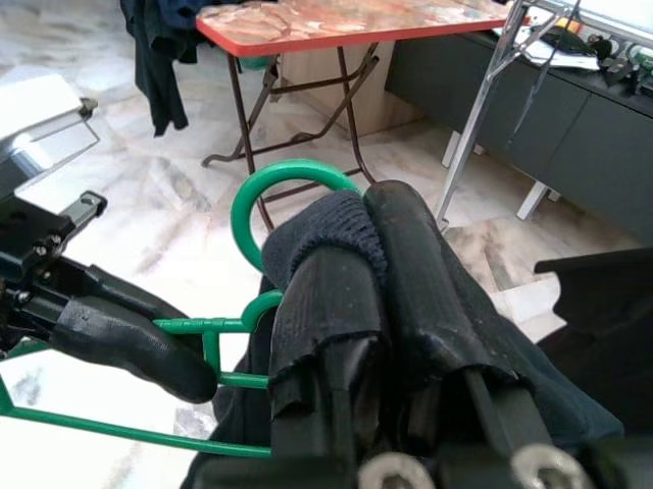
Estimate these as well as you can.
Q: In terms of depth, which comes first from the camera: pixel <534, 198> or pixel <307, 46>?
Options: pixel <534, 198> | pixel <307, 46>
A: pixel <307, 46>
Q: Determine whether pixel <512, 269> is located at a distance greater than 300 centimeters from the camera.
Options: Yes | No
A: No
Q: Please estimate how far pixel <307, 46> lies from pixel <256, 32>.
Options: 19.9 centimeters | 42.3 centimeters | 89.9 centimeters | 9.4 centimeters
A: 9.4 centimeters
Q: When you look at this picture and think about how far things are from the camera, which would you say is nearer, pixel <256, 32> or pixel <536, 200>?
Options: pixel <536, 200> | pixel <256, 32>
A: pixel <256, 32>
